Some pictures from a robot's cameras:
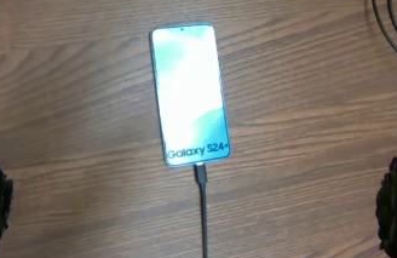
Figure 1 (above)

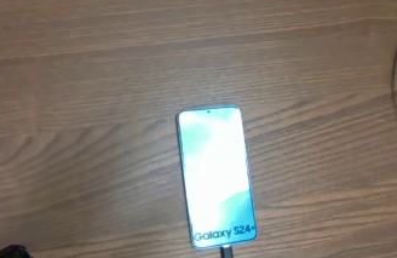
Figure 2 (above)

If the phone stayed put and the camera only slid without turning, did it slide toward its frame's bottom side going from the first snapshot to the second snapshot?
no
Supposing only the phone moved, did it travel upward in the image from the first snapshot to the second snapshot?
no
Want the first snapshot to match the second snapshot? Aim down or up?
up
